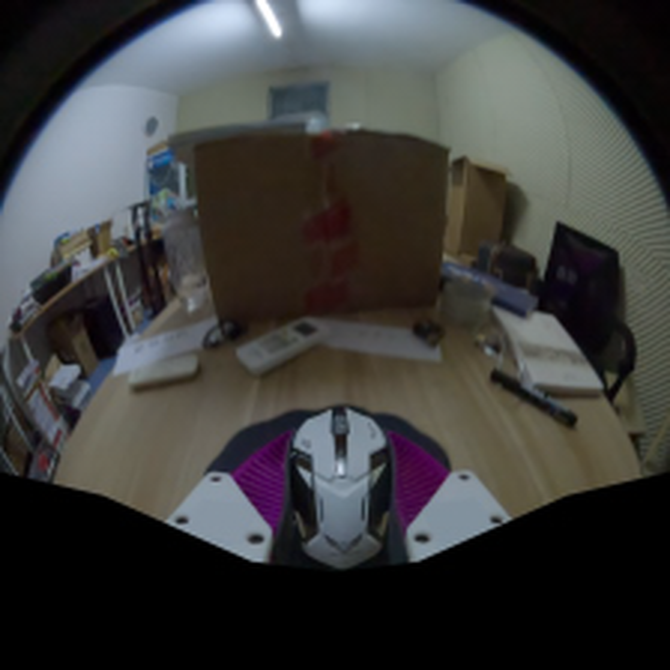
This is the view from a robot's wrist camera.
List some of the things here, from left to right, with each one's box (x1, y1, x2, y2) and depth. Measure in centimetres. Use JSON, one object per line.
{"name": "white paper sheet", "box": [114, 317, 215, 377], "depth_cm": 35.6}
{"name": "clear plastic bottle", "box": [162, 209, 209, 314], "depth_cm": 42.5}
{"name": "cardboard box", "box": [194, 132, 449, 323], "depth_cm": 35.9}
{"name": "black cable", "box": [203, 320, 245, 350], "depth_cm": 39.0}
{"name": "white remote control", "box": [236, 317, 326, 374], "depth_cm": 36.0}
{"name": "white paper sheet", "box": [320, 320, 443, 362], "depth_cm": 37.5}
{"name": "clear plastic cup", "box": [440, 278, 491, 335], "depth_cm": 40.6}
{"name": "cardboard box", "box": [446, 156, 505, 257], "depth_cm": 156.7}

